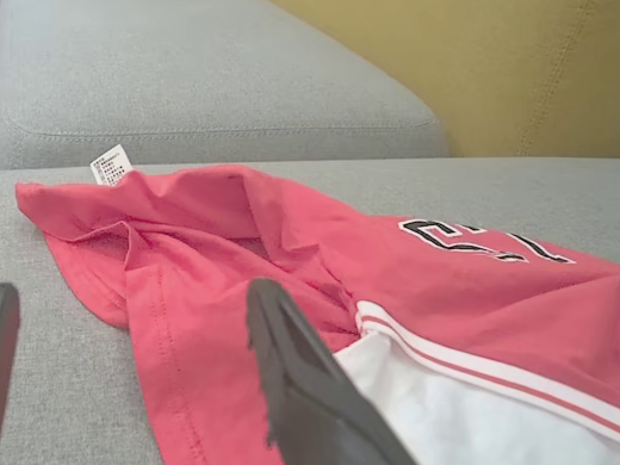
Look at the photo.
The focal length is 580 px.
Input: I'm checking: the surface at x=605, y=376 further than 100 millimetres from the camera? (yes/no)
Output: yes
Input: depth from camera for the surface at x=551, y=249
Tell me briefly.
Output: Maybe 385 millimetres.
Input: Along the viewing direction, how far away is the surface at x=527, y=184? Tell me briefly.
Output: 536 millimetres from the camera.
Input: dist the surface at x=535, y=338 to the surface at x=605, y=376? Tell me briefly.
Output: About 33 millimetres, straight-line.
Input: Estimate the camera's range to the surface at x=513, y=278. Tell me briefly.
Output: 337 millimetres or so.
